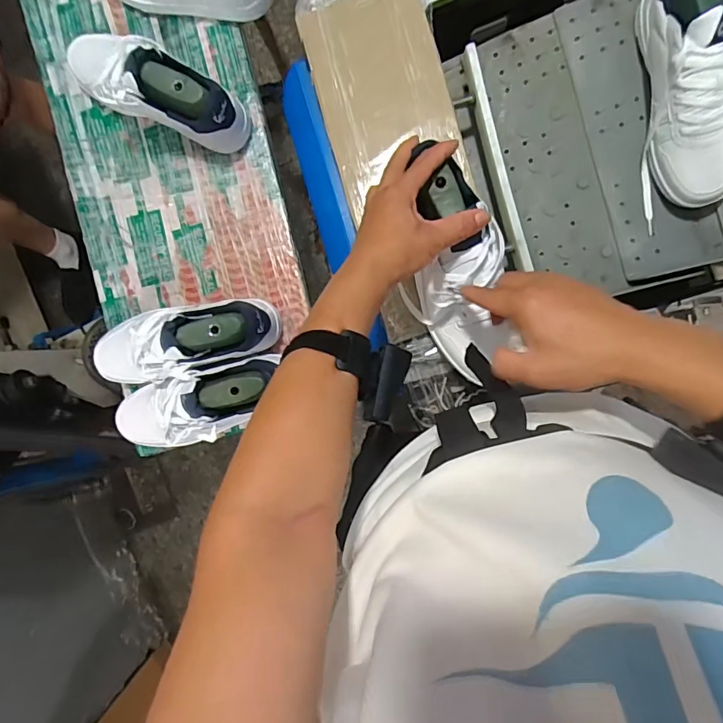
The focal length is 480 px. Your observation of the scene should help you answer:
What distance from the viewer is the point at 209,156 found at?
0.708m

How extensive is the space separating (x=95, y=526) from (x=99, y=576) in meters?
0.137

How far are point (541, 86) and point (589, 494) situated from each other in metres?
0.593

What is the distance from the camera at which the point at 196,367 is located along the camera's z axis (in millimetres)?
647

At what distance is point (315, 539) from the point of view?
308 mm

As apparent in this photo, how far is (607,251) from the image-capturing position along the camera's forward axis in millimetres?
646

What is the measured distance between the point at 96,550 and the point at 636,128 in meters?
1.573

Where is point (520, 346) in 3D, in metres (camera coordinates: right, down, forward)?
(0.138, -0.013, 0.414)

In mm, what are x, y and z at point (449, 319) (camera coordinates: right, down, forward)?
(101, -48, 548)

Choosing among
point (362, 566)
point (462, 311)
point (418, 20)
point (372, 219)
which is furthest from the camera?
point (418, 20)

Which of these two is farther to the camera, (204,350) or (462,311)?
(204,350)

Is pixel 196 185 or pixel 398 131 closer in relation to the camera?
pixel 398 131

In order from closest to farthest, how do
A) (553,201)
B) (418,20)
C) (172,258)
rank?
1. (418,20)
2. (553,201)
3. (172,258)

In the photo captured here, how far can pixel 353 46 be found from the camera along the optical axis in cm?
60.8

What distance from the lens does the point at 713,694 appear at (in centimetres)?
17.4

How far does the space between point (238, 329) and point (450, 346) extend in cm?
26.2

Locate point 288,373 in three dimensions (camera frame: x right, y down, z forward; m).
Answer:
(-0.056, 0.009, 0.369)

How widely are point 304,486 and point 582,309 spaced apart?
0.817ft

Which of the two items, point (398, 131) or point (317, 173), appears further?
point (317, 173)

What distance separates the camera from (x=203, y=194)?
0.713 m

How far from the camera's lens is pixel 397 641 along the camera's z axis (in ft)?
0.879

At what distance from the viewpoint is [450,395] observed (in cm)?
62.0
